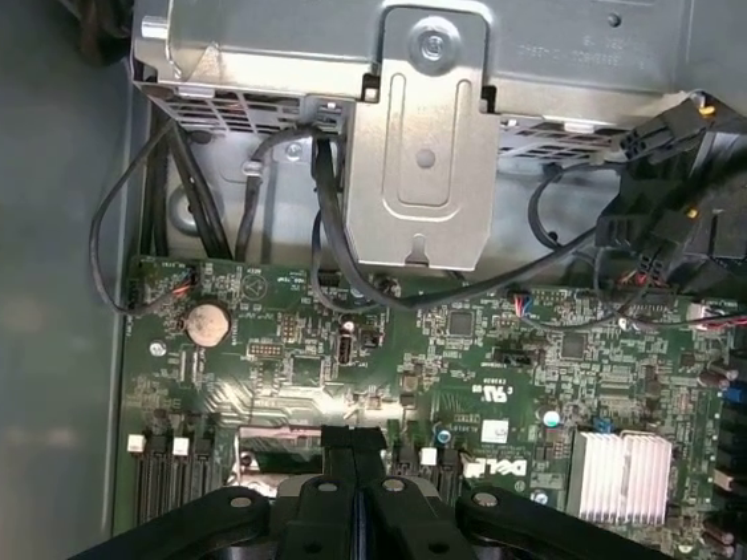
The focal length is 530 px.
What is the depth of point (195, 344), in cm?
25.6
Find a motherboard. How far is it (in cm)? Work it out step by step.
Pixel: (479, 397)
Edges: (122, 394), (719, 421)
Apparent size = sqrt((719 - 122)^2 + (421 - 394)^2) = 598 px
Actual size: about 30.5 cm
Distance = focal length * actual size / apparent size = 530 * 30.5 / 598 = 27.0 cm
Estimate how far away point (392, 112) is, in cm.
17.3
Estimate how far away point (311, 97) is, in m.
0.175
